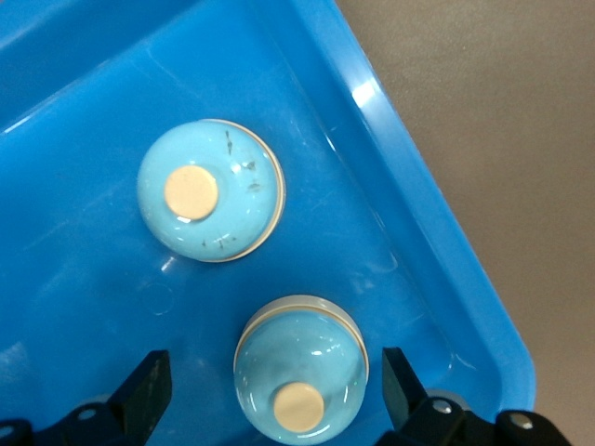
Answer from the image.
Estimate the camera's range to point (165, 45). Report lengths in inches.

That's 6.6 inches.

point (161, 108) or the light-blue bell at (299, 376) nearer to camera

That would be the light-blue bell at (299, 376).

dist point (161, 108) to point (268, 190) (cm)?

Best guess: 7.3 centimetres.

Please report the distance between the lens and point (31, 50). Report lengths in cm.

The depth is 14.8 centimetres.

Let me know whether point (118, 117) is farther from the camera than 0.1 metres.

yep

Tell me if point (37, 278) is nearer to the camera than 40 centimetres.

yep

